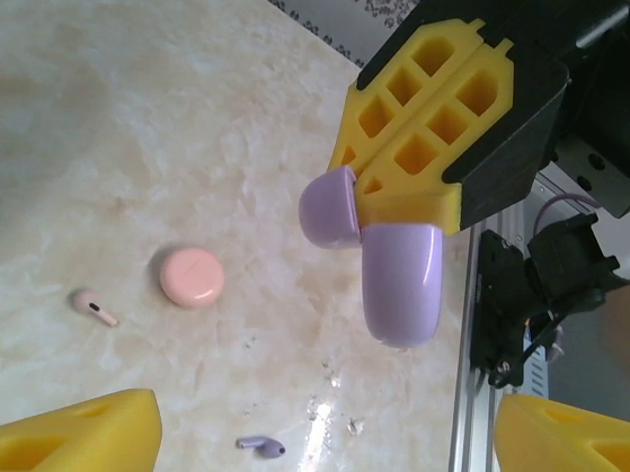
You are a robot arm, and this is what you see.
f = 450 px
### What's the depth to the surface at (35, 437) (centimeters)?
Approximately 6.9cm.

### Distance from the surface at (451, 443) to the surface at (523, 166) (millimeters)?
It's about 353mm.

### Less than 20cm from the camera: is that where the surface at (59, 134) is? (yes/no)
no

